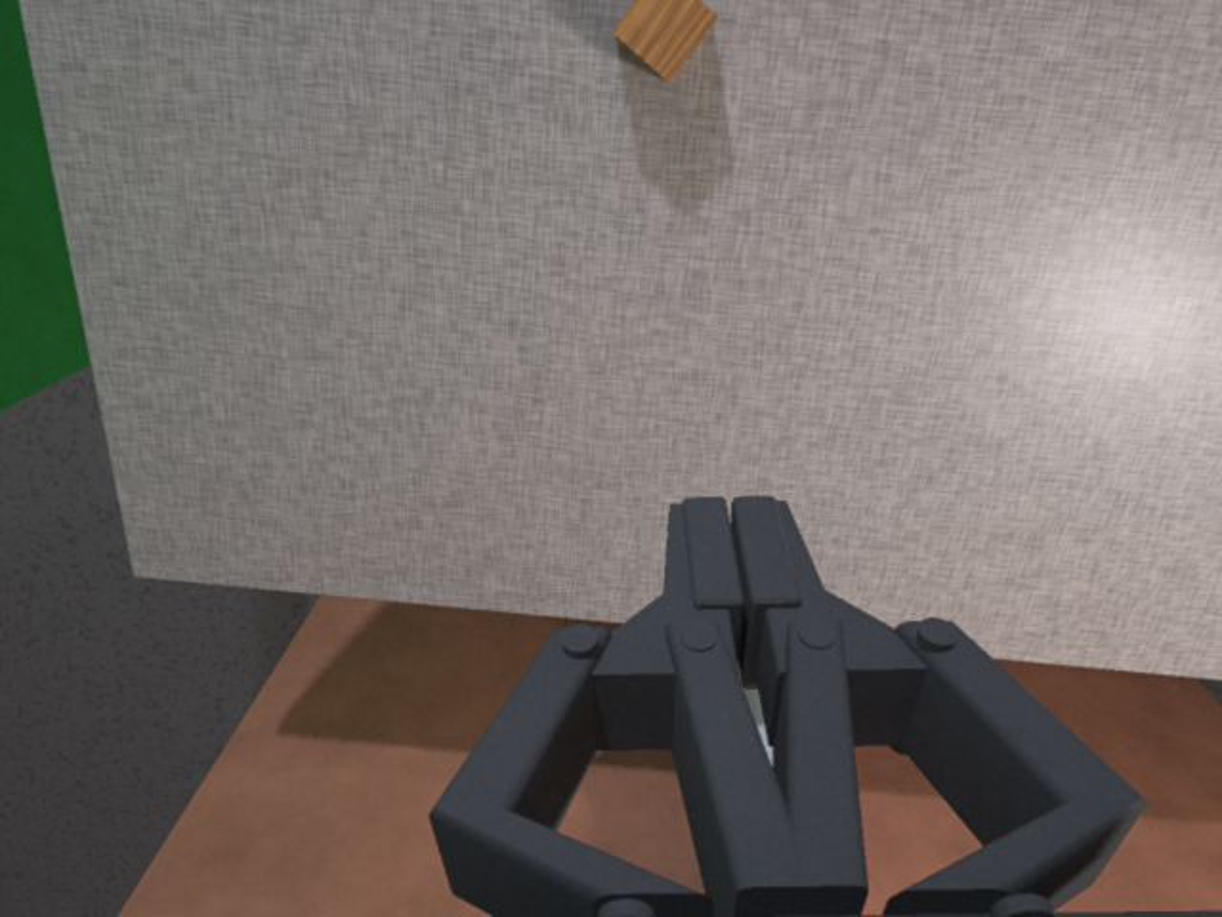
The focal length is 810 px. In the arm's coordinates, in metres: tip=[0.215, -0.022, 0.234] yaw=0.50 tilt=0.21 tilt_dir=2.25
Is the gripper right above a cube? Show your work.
Cube: at (665, 31)
Going straight down, the gripper lands at: (676, 243)
Gap right in the image ≈ -0.006 m
Gap up in the image ≈ 0.085 m
Image right, in the arm's axes = (cos(yaw), sin(yaw)) = (cos(0.50), sin(0.50)) = (0.878, 0.479)
Image up, in the arm's axes = (-sin(yaw), cos(yaw)) = (-0.479, 0.878)
Move = gap right × image right + gap up × image up = -0.006 × (0.878, 0.479) + 0.085 × (-0.479, 0.878) = (-0.046, 0.072) m
Target = tip + move = (0.215, -0.022) + (-0.046, 0.072) = (0.169, 0.050) m
Length of the move = √((-0.046)² + 0.072²) = 0.085 m
Lined up (within 0.02 m)? 0.085 ≥ 0.02, so no
